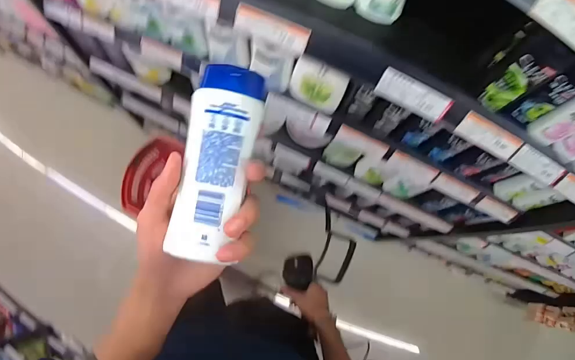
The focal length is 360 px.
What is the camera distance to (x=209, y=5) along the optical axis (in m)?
0.412

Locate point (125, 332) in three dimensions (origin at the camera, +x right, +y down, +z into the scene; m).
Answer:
(-0.164, 0.166, 0.326)

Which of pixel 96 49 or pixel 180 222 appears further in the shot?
pixel 96 49

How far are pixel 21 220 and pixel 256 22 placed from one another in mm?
2743

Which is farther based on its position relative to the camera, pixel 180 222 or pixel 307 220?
pixel 307 220

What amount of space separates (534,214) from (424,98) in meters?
0.479

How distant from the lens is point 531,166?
0.425m

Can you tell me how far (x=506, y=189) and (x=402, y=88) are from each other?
36.9cm

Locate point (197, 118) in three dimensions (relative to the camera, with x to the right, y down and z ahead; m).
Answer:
(-0.069, -0.047, 0.266)

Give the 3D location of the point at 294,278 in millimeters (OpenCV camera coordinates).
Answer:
(16, 203, 719)

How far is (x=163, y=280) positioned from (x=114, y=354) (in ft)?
0.473

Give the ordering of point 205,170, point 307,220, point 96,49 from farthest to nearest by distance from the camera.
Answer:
point 307,220
point 96,49
point 205,170

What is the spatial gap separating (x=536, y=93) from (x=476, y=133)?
0.347 feet

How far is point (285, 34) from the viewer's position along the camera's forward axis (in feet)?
1.347

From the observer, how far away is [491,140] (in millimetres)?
419

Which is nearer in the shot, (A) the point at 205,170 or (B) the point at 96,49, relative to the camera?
(A) the point at 205,170

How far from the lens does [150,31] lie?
0.582 meters

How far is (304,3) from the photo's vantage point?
1.443 feet

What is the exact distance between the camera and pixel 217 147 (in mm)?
262

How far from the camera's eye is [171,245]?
0.261m

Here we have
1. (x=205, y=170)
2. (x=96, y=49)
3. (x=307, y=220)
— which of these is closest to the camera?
(x=205, y=170)

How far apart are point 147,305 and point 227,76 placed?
227 millimetres

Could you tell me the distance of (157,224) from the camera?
269 millimetres
